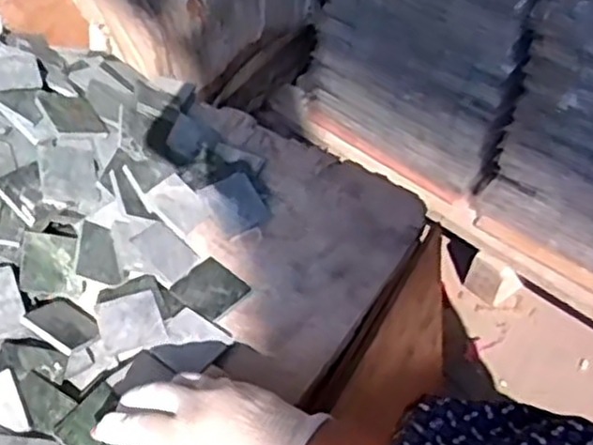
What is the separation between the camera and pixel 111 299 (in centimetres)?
56.9

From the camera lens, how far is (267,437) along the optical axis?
40.9cm

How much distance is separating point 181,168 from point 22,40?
0.24 metres

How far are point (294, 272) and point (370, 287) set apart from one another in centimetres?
6.4

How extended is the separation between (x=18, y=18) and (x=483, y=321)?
0.86 metres

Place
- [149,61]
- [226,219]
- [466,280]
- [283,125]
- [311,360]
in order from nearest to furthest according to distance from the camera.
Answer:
[311,360] → [226,219] → [149,61] → [466,280] → [283,125]

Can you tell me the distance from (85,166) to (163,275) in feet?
0.40

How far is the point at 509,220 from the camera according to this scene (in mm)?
1218

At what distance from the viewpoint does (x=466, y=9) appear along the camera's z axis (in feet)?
3.65

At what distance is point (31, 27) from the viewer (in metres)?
1.02

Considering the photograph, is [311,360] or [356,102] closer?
[311,360]

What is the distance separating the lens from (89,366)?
52.7cm

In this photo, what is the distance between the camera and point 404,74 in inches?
48.03

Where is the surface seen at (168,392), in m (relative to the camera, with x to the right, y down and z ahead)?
(-0.080, 0.107, 0.436)

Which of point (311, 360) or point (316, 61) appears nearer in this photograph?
point (311, 360)

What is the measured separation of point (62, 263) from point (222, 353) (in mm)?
150

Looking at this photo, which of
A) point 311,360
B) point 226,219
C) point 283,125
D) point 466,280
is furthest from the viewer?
point 283,125

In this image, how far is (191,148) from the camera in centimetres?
68.9

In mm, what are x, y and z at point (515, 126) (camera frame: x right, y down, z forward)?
(321, -139, 1136)

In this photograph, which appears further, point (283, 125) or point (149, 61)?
point (283, 125)

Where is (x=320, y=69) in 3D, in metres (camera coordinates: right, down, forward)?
(0.038, -0.275, 1.361)

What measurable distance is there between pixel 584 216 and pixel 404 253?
579mm

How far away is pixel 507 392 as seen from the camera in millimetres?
1116
